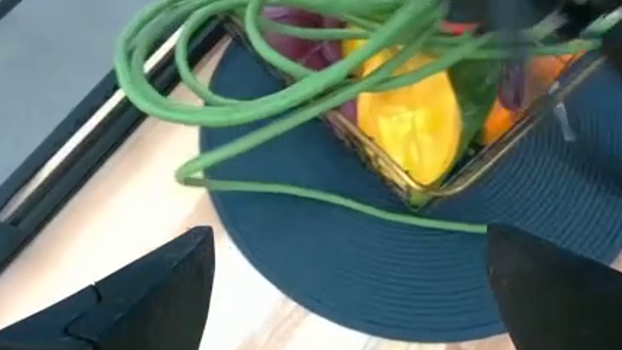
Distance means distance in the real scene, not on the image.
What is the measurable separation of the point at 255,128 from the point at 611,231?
29.5 centimetres

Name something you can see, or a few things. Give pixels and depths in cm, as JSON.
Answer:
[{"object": "yellow lemon", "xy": [409, 116], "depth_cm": 31.1}]

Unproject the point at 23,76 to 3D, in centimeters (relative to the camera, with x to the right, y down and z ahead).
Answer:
(-94.4, -32.5, 151.5)

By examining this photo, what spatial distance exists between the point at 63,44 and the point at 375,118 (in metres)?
1.564

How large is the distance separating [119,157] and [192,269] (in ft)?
1.182

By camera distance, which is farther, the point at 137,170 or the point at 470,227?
the point at 137,170

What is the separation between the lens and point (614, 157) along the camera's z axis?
0.383 meters

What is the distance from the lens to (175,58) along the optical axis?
435 millimetres

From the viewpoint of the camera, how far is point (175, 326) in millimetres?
83

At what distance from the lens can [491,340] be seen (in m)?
0.339

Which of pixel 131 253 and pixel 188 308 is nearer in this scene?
pixel 188 308

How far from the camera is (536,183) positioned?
1.242ft

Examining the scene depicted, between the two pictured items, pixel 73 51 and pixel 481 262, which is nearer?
pixel 481 262

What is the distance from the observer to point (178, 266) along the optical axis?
0.083 meters

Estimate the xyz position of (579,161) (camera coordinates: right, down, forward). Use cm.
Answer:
(21.8, -1.1, 38.3)

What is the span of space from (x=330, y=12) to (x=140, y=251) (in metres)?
0.240

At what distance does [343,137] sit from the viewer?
36.9 centimetres

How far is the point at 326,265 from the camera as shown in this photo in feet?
1.199
